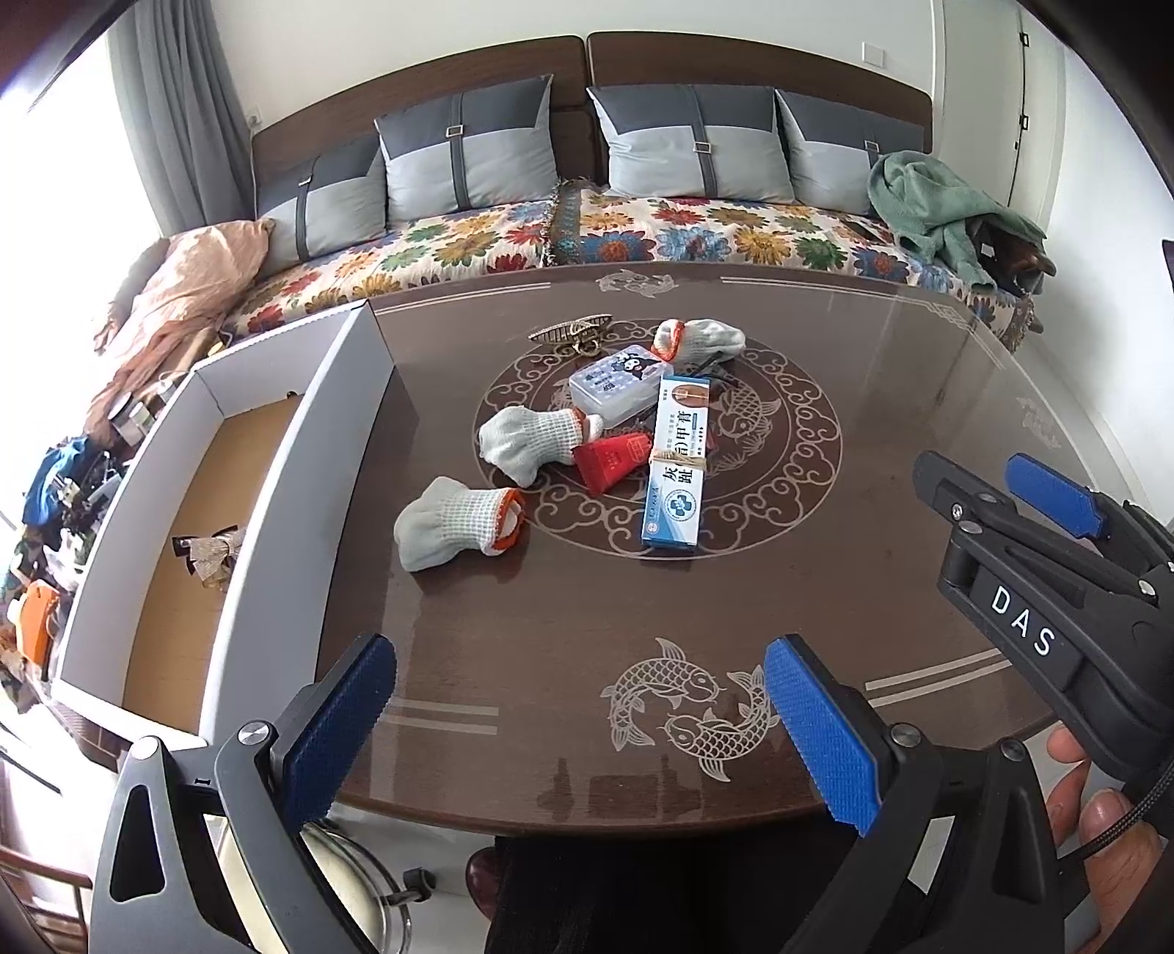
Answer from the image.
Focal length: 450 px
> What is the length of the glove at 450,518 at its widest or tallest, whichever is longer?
Looks like 102 mm.
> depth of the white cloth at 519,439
Close to 366 mm.
